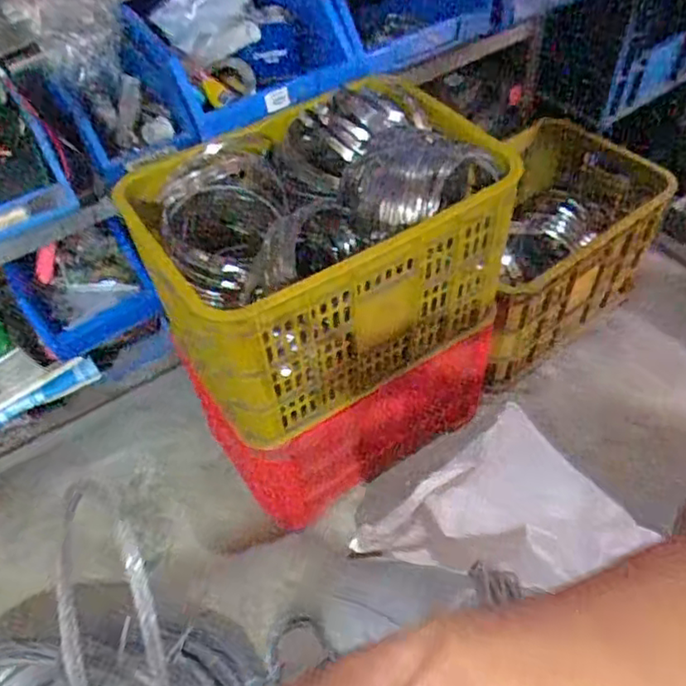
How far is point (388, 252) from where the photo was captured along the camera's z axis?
0.866m

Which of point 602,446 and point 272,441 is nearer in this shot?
point 272,441

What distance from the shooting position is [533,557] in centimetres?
104.1

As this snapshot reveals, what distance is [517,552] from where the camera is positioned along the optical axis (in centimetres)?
104.7

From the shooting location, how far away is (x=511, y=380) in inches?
55.80

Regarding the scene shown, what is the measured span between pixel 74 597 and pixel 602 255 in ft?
4.050

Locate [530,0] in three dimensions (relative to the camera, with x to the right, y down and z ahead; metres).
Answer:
(0.348, -0.634, 1.212)

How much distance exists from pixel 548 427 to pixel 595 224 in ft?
1.612

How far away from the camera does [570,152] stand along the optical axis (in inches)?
59.15

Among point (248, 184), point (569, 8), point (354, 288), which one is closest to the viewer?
point (354, 288)

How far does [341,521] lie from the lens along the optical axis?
1339 mm

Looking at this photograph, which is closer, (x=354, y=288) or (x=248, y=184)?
(x=354, y=288)

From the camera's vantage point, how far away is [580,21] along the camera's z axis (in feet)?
4.442

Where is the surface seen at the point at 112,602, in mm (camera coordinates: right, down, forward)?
(-424, 478, 1166)

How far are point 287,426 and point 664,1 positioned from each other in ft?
3.580

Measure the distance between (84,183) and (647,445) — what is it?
4.108 ft

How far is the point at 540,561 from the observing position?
103.6 centimetres

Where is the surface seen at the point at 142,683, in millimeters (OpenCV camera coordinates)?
(-330, 561, 1039)

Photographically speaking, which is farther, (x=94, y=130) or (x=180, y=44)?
(x=180, y=44)

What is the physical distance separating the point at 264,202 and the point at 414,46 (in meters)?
0.527

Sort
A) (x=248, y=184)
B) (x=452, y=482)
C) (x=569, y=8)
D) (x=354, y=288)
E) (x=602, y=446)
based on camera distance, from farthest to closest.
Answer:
(x=602, y=446)
(x=569, y=8)
(x=452, y=482)
(x=248, y=184)
(x=354, y=288)

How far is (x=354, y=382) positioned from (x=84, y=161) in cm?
55.8

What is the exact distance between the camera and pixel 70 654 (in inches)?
41.86
